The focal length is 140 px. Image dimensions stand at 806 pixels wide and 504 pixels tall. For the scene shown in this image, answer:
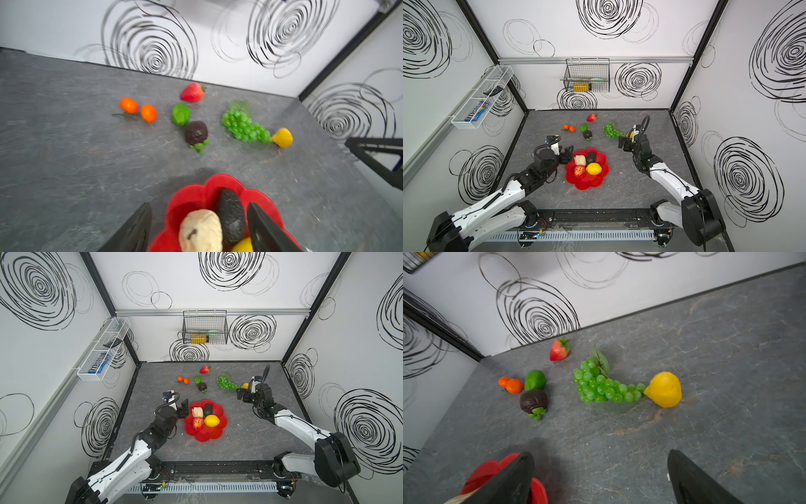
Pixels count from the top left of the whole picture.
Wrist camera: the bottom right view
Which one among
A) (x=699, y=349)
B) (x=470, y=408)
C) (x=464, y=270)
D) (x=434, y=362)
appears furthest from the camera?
(x=434, y=362)

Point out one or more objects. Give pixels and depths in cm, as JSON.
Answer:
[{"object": "pear", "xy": [664, 390], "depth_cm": 22.7}, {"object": "grapes", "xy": [599, 387], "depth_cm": 27.3}]

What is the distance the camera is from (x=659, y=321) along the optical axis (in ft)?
1.222

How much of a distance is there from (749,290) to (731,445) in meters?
0.337

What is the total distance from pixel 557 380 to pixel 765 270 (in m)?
0.588

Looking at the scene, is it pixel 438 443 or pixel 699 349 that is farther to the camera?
pixel 438 443

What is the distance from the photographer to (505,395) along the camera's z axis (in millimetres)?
460

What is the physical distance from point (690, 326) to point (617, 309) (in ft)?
0.748

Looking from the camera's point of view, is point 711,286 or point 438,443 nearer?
point 711,286

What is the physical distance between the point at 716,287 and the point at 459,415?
895 mm

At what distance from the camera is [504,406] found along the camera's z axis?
0.431 metres

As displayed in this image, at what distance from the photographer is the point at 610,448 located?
0.839 ft

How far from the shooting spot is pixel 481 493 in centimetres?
6.1

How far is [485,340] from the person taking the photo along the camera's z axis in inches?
25.98

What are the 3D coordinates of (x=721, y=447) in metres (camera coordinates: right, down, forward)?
(0.174, 0.094, 0.201)

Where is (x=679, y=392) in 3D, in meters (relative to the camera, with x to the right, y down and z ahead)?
(0.131, 0.023, 0.230)

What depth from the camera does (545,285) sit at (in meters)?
0.444

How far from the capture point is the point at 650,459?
225 mm
